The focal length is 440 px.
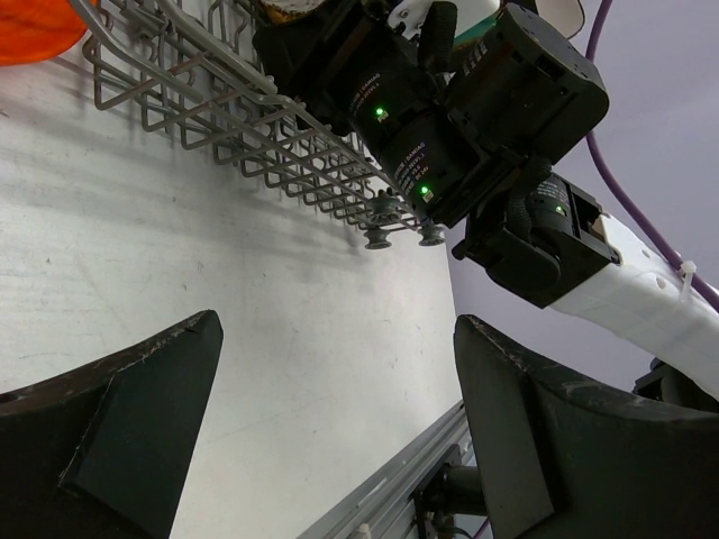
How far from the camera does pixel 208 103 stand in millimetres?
227

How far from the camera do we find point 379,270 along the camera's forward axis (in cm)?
55.1

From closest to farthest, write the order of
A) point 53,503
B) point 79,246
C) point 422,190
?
point 53,503, point 79,246, point 422,190

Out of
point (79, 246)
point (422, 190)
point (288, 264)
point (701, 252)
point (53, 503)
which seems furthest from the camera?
point (701, 252)

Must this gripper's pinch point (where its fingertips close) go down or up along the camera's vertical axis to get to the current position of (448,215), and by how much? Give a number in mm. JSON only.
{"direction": "up", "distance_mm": 51}

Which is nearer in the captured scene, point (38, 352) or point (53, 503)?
point (53, 503)

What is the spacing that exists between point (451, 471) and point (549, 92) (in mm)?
538

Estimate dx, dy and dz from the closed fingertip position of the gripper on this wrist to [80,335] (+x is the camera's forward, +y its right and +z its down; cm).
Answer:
(6.1, -12.5, 1.3)

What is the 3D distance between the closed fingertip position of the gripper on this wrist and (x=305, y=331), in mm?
239

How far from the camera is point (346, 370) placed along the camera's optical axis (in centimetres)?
43.8

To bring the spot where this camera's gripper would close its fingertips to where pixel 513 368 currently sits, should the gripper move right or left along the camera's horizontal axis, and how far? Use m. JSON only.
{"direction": "right", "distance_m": 0.040}

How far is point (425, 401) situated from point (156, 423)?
563 mm

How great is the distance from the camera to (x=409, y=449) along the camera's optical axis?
0.551m

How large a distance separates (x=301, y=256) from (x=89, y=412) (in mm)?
320

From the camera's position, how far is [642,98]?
2.542ft

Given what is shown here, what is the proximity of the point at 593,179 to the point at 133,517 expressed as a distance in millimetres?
892

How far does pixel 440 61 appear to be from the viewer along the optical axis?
9.70 inches

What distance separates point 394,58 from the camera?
0.259 metres

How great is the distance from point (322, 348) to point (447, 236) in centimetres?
57.0

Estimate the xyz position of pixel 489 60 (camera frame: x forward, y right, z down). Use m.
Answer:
(0.209, 0.066, -0.102)

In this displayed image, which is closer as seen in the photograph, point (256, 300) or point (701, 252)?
point (256, 300)

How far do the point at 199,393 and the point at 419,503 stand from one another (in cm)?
50.2

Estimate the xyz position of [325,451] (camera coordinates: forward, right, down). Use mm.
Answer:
(383, -23, 155)

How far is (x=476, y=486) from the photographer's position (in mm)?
574

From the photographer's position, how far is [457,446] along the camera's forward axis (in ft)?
2.293

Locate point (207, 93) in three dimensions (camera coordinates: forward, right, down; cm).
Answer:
(30.9, -10.1, -12.7)

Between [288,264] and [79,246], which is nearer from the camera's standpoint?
[79,246]
